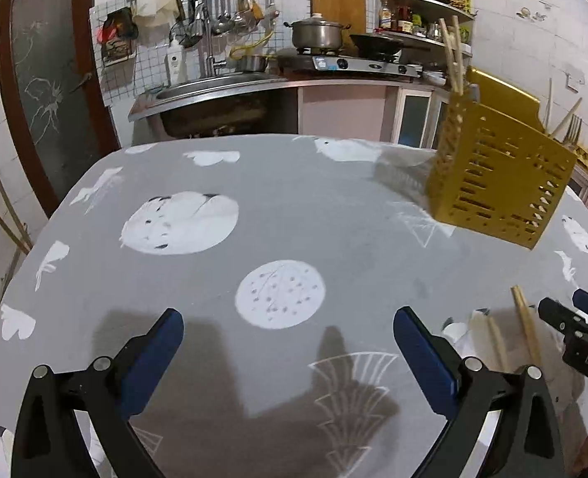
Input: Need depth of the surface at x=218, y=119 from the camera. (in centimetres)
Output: That's 85.5 centimetres.
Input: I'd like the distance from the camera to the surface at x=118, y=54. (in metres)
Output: Maybe 0.680 metres.
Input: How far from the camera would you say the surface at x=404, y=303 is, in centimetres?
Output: 16.8 centimetres.
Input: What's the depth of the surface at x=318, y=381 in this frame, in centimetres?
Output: Looks like 13.0 centimetres.
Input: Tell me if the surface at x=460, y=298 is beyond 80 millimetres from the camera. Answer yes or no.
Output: yes
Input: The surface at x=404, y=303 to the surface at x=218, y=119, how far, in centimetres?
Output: It's about 91.9 centimetres.
